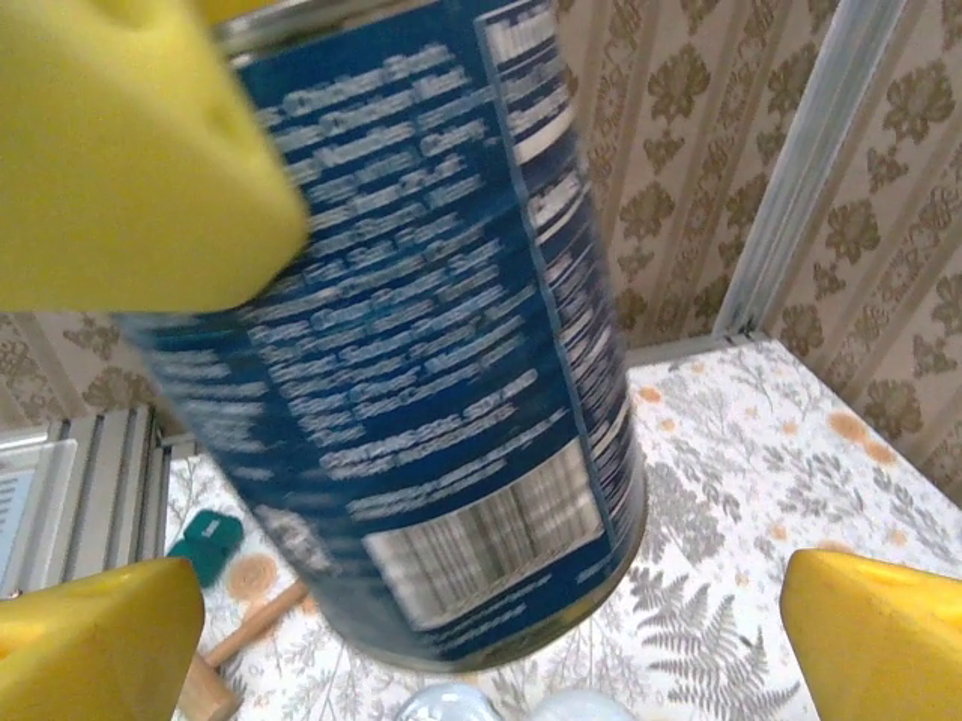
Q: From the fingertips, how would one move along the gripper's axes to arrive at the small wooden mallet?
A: The small wooden mallet is 18.1 cm left, 29.0 cm down and 18.2 cm forward.
